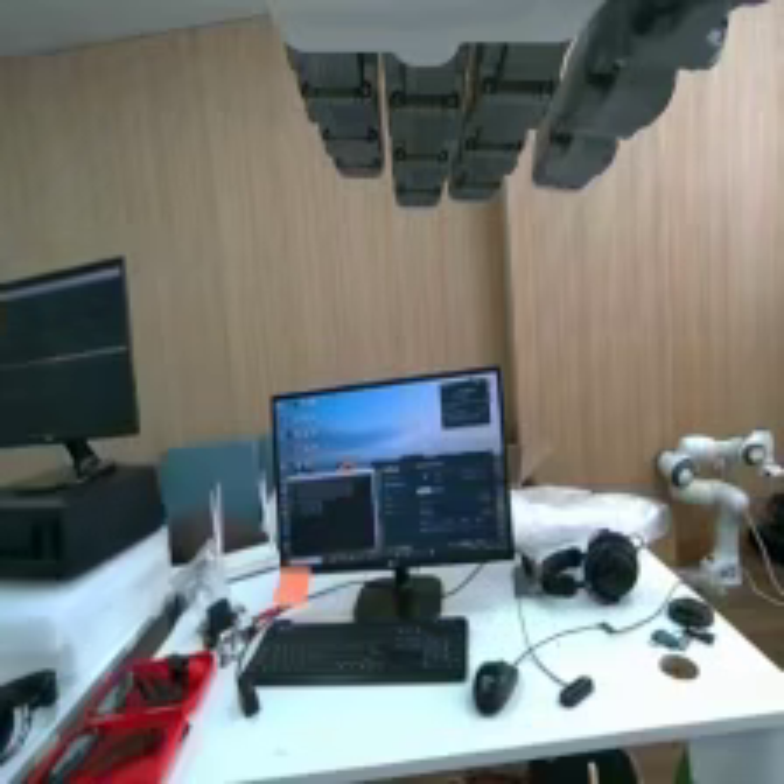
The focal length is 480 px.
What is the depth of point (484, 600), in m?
1.082
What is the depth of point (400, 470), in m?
1.085
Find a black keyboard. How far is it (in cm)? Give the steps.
Pixel: (397, 652)
Endpoints: (257, 652), (467, 652)
Apparent size = 467 - 257 = 210 px
Real size ~ 43.2 cm
Depth = focal length * real size / apparent size = 480 * 43.2 / 210 = 98.7 cm
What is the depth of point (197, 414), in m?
2.615
